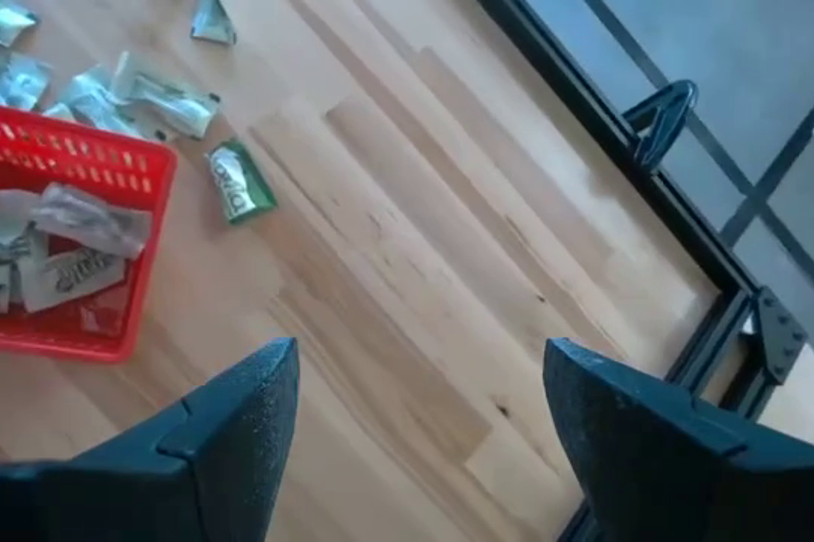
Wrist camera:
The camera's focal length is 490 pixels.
Operator: Which way — left or right — should the gripper slide to line up with the red perforated plastic basket at pixel 17,149?
Robot: left
Operator: Would advancing the gripper 37 centimetres along its pointing direction leave the fingertips short of the point level with the red perforated plastic basket at pixel 17,149? (yes/no)
Robot: no
Operator: If the packet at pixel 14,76 moves to the left, does it get farther from the gripper? (yes/no)
Robot: yes
